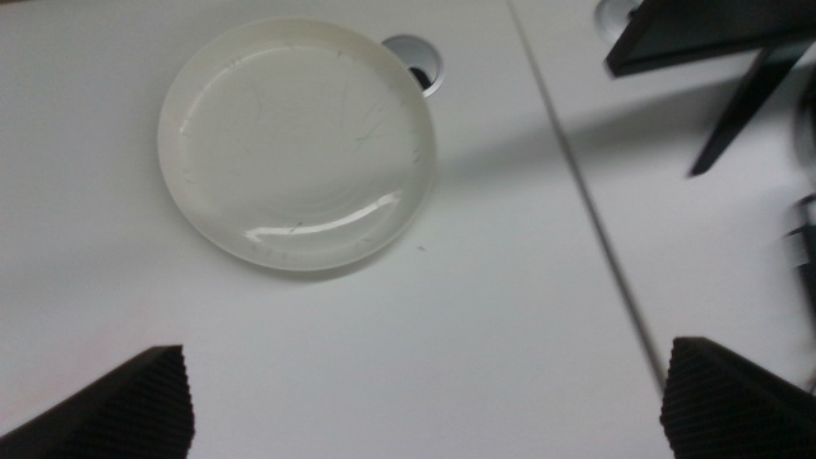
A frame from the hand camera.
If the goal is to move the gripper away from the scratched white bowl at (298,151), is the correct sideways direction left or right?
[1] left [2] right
[2] right
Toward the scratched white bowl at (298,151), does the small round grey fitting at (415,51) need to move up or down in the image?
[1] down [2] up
[1] down
